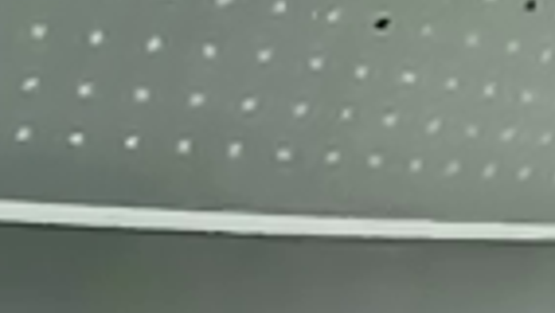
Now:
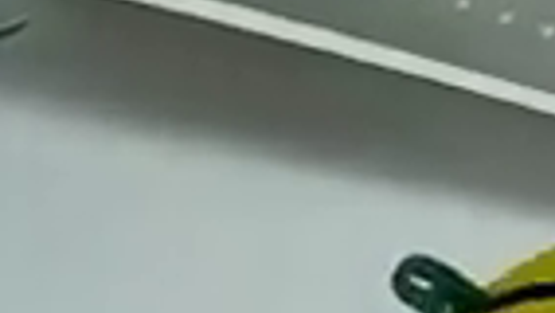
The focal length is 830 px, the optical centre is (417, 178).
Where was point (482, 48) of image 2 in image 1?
[264, 190]
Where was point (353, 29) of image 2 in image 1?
[126, 199]
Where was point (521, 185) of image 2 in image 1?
out of view
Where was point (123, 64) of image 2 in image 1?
out of view
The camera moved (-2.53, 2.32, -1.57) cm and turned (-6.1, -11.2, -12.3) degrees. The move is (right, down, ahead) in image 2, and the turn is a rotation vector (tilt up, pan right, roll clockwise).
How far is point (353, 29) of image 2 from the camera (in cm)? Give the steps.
Same point in image 1: (126, 199)
Lens distortion: too large to triangulate
Estimated depth ≈ 42.3 cm
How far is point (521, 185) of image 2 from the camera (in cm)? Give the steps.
Same point in image 1: out of view, so can't triangulate
Estimated depth ≈ 42.3 cm
